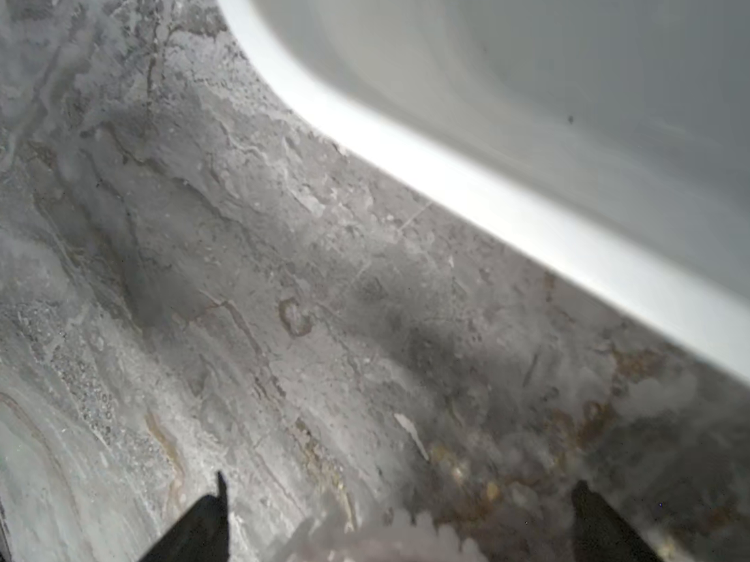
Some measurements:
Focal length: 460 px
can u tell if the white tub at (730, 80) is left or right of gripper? right
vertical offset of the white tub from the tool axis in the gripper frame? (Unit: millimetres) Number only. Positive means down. -78
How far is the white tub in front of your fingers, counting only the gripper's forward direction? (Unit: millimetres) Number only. 34
